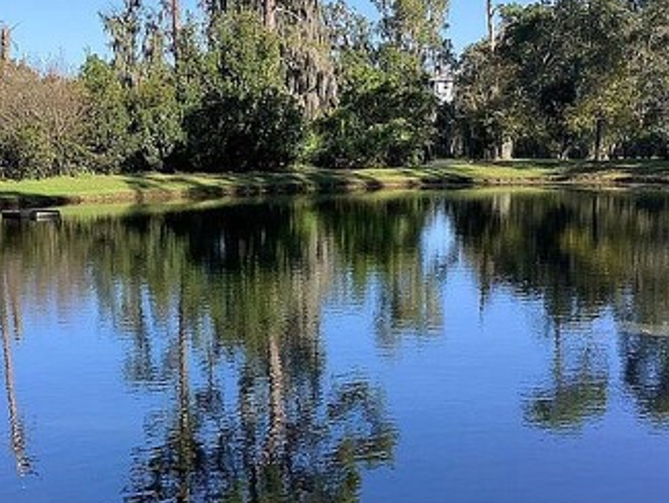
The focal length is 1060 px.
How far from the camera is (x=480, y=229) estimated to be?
35.9m

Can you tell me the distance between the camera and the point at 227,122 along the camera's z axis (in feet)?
189

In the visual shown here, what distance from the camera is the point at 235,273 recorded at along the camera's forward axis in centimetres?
2437

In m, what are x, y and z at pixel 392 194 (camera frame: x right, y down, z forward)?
(2.84, -2.79, 53.69)

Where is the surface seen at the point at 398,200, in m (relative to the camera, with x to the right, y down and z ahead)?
(2.87, -2.27, 49.01)

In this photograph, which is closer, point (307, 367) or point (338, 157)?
point (307, 367)

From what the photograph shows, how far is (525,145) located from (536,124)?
620 cm

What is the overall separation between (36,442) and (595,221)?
95.4 ft

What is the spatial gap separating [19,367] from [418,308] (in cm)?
828

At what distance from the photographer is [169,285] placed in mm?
22463

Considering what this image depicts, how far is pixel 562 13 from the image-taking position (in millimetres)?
70048

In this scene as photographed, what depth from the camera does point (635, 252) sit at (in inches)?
1124

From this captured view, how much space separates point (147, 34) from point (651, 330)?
160 feet

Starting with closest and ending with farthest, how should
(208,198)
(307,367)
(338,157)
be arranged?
(307,367)
(208,198)
(338,157)

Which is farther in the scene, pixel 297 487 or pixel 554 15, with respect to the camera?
pixel 554 15

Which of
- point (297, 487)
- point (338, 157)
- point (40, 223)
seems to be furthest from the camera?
point (338, 157)

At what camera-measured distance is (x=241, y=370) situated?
14.9 meters

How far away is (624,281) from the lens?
2372cm

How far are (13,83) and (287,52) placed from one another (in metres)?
14.6

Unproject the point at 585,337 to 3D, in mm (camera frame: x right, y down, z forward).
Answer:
(4061, 1401, 17522)

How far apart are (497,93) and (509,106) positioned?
126 centimetres

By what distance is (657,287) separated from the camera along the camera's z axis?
2272cm
